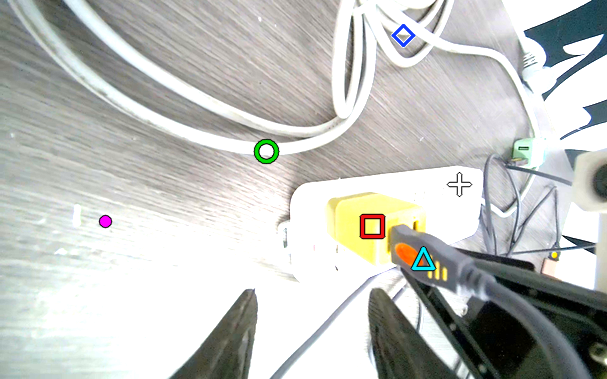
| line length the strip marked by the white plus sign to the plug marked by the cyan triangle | 15.7 cm |
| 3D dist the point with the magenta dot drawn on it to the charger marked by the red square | 13.6 cm |
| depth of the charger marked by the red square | 10.6 cm |
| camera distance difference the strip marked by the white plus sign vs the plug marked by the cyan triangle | 11.7 cm |
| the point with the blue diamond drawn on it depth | 18.7 cm |
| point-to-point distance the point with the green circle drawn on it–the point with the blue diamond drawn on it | 16.2 cm |
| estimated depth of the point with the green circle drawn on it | 12.8 cm |
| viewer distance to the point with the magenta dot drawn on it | 10.8 cm |
